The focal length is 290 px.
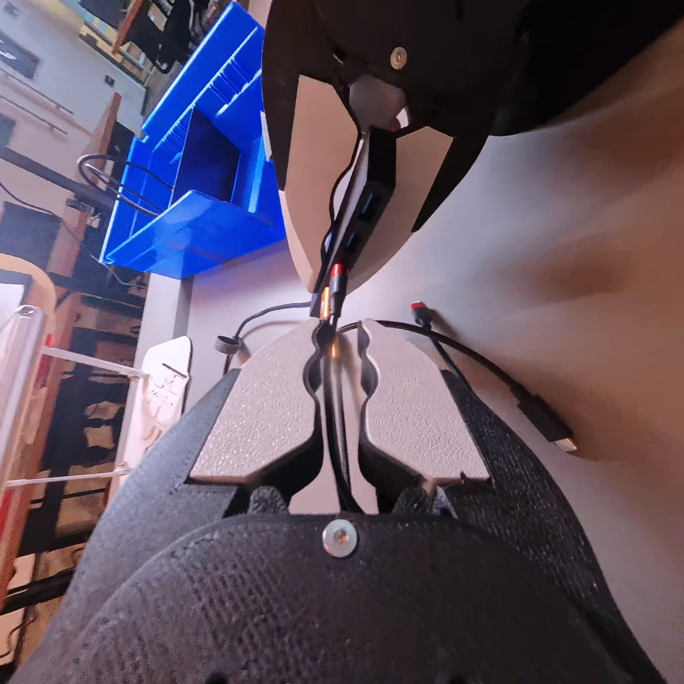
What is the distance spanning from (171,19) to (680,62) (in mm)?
4009

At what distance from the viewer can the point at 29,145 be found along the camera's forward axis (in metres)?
3.539

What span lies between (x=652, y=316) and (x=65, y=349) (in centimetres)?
175.5

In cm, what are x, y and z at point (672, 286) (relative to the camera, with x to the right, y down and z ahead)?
(14.9, -2.5, 12.9)

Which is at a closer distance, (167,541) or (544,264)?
(167,541)

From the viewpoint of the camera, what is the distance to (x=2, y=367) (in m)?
0.280

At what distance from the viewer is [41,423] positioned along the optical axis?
3.760ft

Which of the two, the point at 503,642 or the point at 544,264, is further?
the point at 544,264

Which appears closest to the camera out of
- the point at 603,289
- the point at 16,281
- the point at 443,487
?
the point at 443,487

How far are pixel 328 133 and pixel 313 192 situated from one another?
0.022 metres

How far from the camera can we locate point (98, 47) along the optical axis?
4338mm

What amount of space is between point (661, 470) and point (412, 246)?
0.585ft

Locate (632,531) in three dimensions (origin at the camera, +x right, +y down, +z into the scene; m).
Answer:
(0.122, 0.079, 0.120)

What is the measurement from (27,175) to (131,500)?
5.495m

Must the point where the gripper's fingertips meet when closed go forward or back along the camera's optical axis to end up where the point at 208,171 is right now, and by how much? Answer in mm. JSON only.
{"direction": "forward", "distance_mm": 247}

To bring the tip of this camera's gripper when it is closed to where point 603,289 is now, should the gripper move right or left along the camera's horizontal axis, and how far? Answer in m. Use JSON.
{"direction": "right", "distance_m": 0.131}

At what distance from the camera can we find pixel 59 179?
54.9 centimetres

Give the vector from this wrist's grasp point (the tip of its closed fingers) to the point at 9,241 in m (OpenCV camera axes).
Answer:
(-1.999, -0.599, 1.583)

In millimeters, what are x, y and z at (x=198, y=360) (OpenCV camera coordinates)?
(-192, 25, 383)

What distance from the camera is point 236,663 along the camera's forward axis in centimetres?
3.8

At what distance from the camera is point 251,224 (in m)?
0.291

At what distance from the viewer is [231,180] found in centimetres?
42.1

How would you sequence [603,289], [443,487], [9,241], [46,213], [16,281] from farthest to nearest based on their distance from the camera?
[46,213] > [9,241] > [16,281] > [603,289] > [443,487]

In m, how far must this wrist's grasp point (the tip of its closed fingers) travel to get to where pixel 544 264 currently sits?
0.121

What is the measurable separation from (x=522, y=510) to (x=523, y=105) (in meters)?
0.223

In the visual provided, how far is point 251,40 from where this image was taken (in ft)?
0.988

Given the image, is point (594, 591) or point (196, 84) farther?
point (196, 84)
